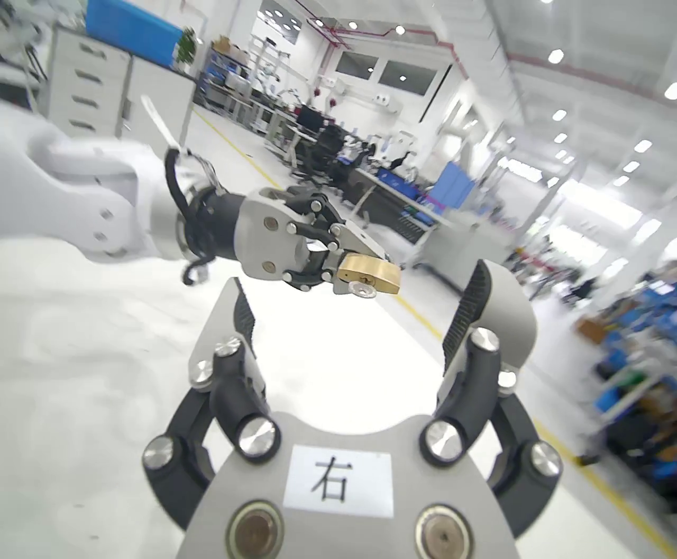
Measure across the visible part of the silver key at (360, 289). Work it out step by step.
Physical size ~ 2.5 cm
Edges: (348, 285), (376, 295)
Apparent size = sqrt((376 - 348)**2 + (295 - 285)**2) = 30 px
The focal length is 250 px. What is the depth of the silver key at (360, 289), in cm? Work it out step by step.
Distance from the camera = focal length * physical size / apparent size = 250 * 2.5 / 30 = 20.8 cm
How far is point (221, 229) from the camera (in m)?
0.231
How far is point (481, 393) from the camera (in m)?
0.079
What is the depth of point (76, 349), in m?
0.240
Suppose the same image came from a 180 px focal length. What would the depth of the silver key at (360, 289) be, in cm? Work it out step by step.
Distance from the camera = focal length * physical size / apparent size = 180 * 2.5 / 30 = 15.0 cm
